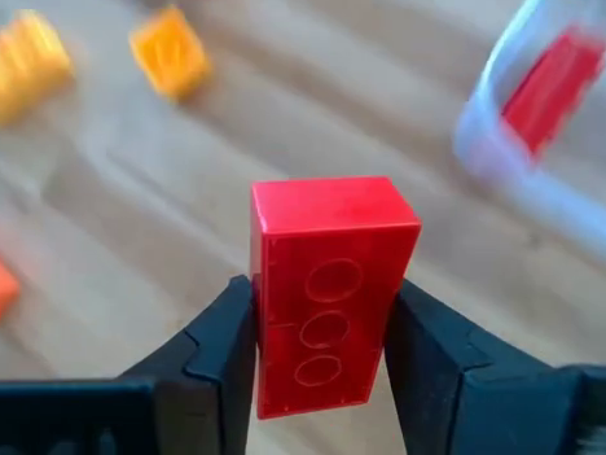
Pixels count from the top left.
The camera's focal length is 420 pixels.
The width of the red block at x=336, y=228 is 3 cm.
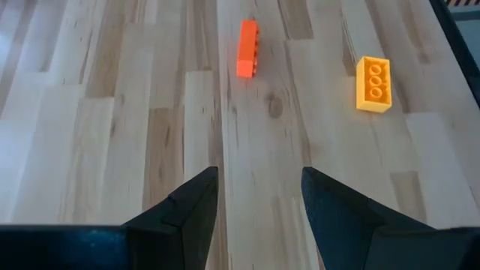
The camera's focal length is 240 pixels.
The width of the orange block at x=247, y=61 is 2 cm.
